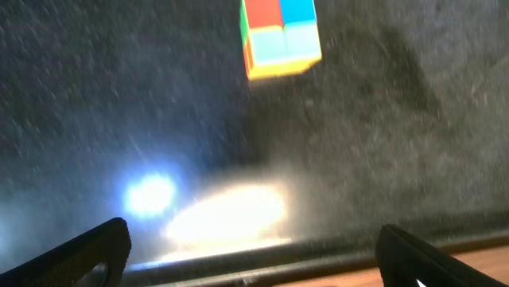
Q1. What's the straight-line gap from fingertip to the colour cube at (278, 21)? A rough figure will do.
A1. 14 cm.

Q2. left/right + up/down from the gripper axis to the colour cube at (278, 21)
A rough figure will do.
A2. Right 2 cm / up 6 cm.

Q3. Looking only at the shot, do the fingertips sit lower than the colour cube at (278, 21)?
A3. Yes.

